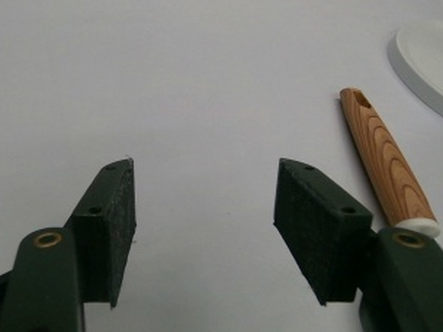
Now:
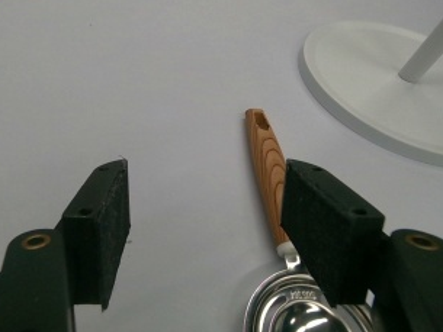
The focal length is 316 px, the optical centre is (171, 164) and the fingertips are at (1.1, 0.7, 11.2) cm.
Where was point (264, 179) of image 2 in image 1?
[374, 154]
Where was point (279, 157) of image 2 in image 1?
[388, 134]
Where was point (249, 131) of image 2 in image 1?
[347, 108]
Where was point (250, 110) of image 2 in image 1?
[347, 90]
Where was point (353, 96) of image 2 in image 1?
out of view
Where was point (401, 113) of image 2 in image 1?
out of view
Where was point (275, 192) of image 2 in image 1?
[389, 168]
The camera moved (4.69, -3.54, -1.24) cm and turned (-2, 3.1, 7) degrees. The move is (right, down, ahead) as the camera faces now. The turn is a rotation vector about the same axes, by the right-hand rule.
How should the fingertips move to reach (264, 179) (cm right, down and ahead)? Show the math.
In image 1: (374, 154)
Lens distortion: small
Corrected for the turn = (374, 154) rotated by (2, -3.1, -7) degrees = (348, 121)
Disparity in x = 348 - 264 = 84 px
Pixels from centre = 348 - 171 = 177 px
Depth = (focal length * move right - pixels from centre * move ahead) / disparity = (316 * 4.69 - 177 * (-1.24)) / 84 = (1482.04 - (-219.48)) / 84 = 1701.52 / 84 = 20.3 cm
Right of the camera = (x - centre x) * depth / focal length = (264 - 171) * 20.3 / 316 = 6.0 cm
Down from the camera = (y - centre y) * depth / focal length = (179 - 164) * 20.3 / 316 = 1.0 cm
From the fingertips = (right, down, depth) - fingertips = (6.0, 1.0, 20.3) - (1.1, 0.7, 11.2) = (4.9, 0.3, 9.1) cm
Between the fingers? no
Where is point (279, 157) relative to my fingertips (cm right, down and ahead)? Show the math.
In image 1: (388, 134)
Lens distortion: small
Corrected for the turn = (388, 134) rotated by (2, -3.1, -7) degrees = (359, 100)
Disparity in x = 359 - 279 = 80 px
Pixels from centre = 359 - 171 = 188 px
Depth = (focal length * move right - pixels from centre * move ahead) / disparity = (316 * 4.69 - 188 * (-1.24)) / 80 = (1482.04 - (-233.12)) / 80 = 1715.16 / 80 = 21.4 cm
Right of the camera = (x - centre x) * depth / focal length = (279 - 171) * 21.4 / 316 = 7.3 cm
Down from the camera = (y - centre y) * depth / focal length = (157 - 164) * 21.4 / 316 = -0.5 cm
From the fingertips = (right, down, depth) - fingertips = (7.3, -0.5, 21.4) - (1.1, 0.7, 11.2) = (6.2, -1.2, 10.2) cm
Between the fingers? no
